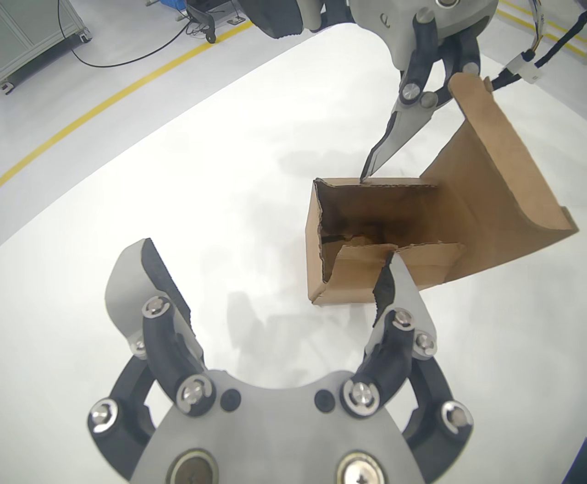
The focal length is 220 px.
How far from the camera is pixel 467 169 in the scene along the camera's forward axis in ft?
0.402

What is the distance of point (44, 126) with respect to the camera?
1363 millimetres

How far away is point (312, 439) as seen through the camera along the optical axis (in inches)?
1.92

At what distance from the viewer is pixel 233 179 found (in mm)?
265

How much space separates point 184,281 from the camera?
0.727 ft

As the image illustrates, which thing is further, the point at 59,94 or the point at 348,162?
the point at 59,94

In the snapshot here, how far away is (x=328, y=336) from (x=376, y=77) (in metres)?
0.375

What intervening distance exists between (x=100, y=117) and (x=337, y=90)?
1.706 m

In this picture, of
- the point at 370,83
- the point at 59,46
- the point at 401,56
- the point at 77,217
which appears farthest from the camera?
the point at 59,46

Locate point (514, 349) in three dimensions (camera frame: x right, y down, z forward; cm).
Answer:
(21.6, 9.6, 18.5)

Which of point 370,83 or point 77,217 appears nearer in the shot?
point 77,217

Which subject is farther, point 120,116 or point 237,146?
point 120,116

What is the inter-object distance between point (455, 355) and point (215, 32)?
92.65 inches

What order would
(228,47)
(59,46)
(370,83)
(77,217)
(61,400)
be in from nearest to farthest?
(61,400) < (77,217) < (370,83) < (228,47) < (59,46)

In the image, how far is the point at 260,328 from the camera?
0.203 m

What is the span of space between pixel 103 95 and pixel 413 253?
6.946 feet

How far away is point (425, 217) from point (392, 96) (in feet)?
0.832

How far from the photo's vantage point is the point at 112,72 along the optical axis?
1.535m

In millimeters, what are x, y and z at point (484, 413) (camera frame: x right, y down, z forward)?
(173, 143, 169)

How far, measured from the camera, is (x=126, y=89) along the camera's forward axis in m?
1.419

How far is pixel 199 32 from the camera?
1634 mm

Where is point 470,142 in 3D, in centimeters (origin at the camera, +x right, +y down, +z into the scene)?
(10.7, -5.8, 11.8)

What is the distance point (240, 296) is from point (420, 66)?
0.210m
